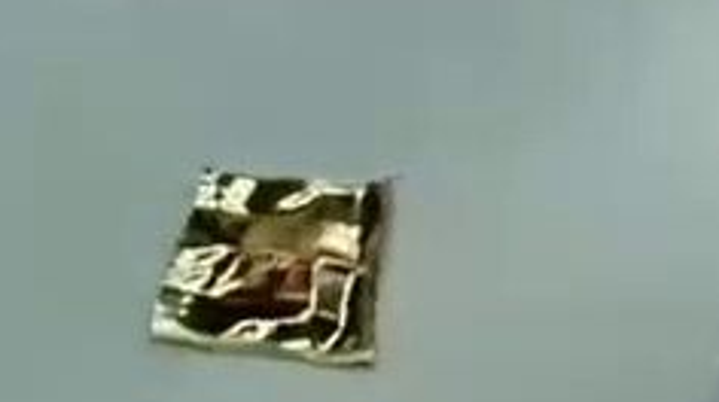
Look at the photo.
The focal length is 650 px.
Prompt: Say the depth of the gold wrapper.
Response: 19.3 cm

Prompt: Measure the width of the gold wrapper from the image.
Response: 6.4 cm

